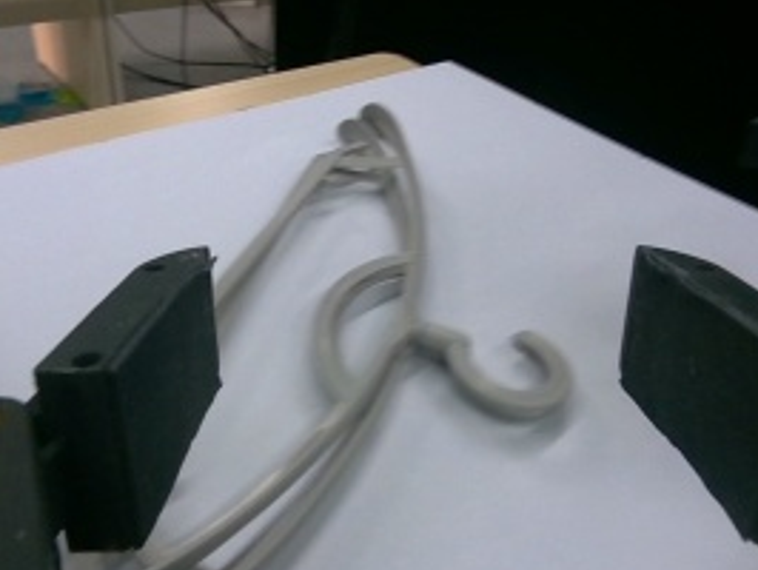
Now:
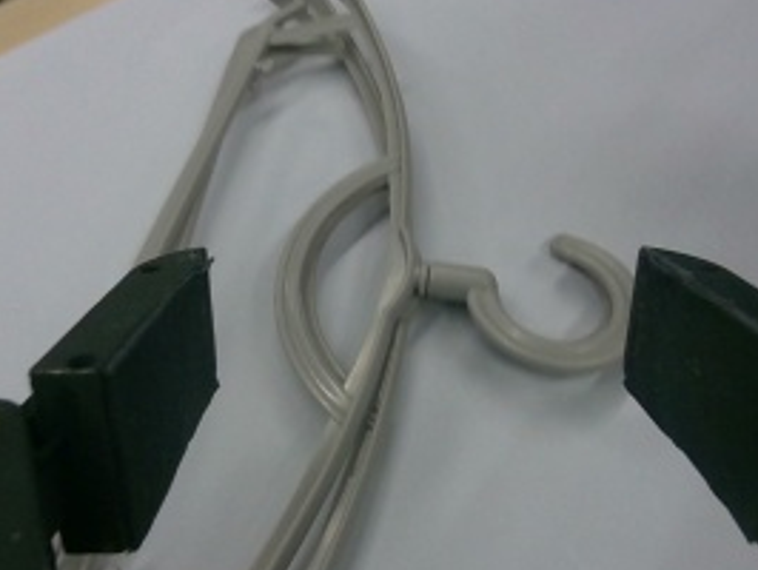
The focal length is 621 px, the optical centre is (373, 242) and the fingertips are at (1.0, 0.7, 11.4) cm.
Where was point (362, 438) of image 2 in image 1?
[356, 427]
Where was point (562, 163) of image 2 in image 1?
[536, 287]
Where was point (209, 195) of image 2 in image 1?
[268, 262]
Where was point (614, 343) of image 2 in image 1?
[559, 391]
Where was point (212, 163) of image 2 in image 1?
[276, 238]
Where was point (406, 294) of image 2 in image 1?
[404, 341]
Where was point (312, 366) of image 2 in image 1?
[329, 372]
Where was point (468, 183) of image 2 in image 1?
[463, 286]
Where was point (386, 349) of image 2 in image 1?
[383, 374]
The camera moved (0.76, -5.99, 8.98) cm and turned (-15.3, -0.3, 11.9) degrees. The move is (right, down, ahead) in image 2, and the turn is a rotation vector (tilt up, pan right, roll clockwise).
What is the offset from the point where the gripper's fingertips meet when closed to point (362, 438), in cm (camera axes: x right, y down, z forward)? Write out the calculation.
Match in image 1: (356, 427)
Lens distortion: small
Without the rotation = (356, 427) rotated by (15.3, 0.3, -11.9) degrees = (380, 256)
Disparity in y = 256 - 438 = -182 px
Pixels from centre = 256 - 242 = 14 px
Depth = (focal length * move down - pixels from centre * move ahead) / disparity = (621 * (-5.99) - 14 * 8.98) / (-182) = (-3719.79 - 125.72) / (-182) = -3845.51 / (-182) = 21.1 cm
Right of the camera = (x - centre x) * depth / focal length = (362 - 373) * 21.1 / 621 = -0.4 cm
Down from the camera = (y - centre y) * depth / focal length = (438 - 242) * 21.1 / 621 = 6.7 cm
From the fingertips = (right, down, depth) - fingertips = (-0.4, 6.7, 21.1) - (1.0, 0.7, 11.4) = (-1.4, 6.0, 9.7) cm
Between the fingers? no
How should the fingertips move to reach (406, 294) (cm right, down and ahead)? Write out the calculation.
Match in image 1: (404, 341)
Lens distortion: small
Without the rotation = (404, 341) rotated by (15.3, 0.3, -11.9) degrees = (410, 166)
Disparity in y = 166 - 294 = -128 px
Pixels from centre = 166 - 242 = -76 px
Depth = (focal length * move down - pixels from centre * move ahead) / disparity = (621 * (-5.99) - (-76) * 8.98) / (-128) = (-3719.79 - (-682.48)) / (-128) = -3037.31 / (-128) = 23.7 cm
Right of the camera = (x - centre x) * depth / focal length = (406 - 373) * 23.7 / 621 = 1.3 cm
Down from the camera = (y - centre y) * depth / focal length = (294 - 242) * 23.7 / 621 = 2.0 cm
From the fingertips = (right, down, depth) - fingertips = (1.3, 2.0, 23.7) - (1.0, 0.7, 11.4) = (0.3, 1.3, 12.3) cm
Between the fingers? no
